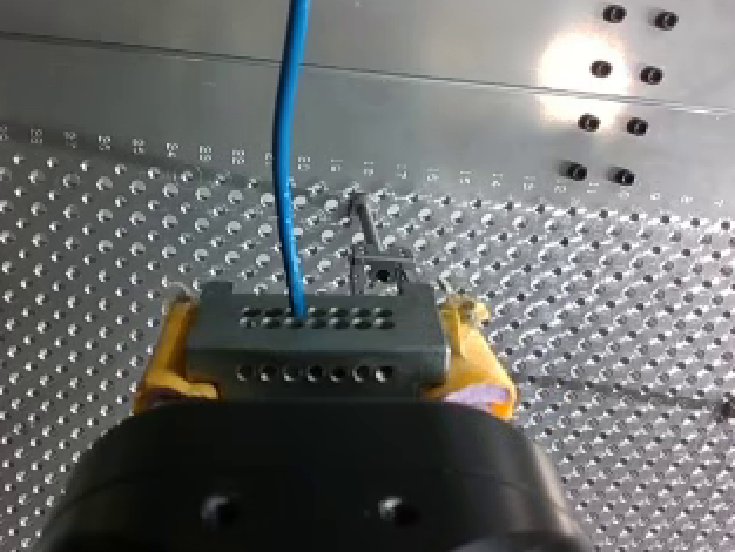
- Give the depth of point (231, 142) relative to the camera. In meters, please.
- Approximately 0.420 m.
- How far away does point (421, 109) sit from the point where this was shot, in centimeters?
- It's roughly 42.4 cm from the lens.
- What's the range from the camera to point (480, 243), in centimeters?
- Around 45.8 cm.
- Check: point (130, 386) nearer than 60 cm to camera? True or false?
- True
